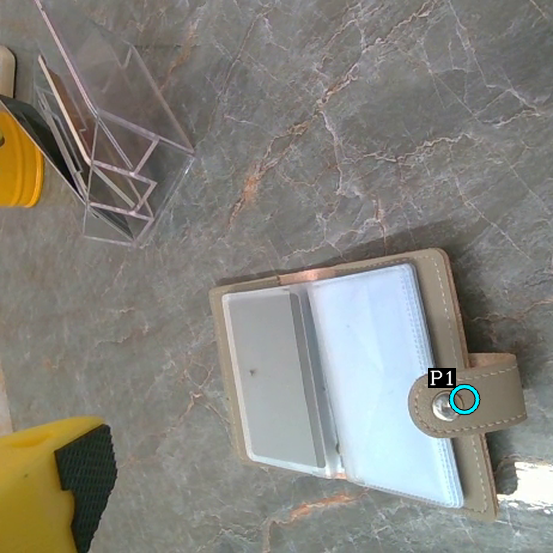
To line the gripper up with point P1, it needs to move 4.3cm to the right.
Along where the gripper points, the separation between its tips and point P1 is 4.8cm.
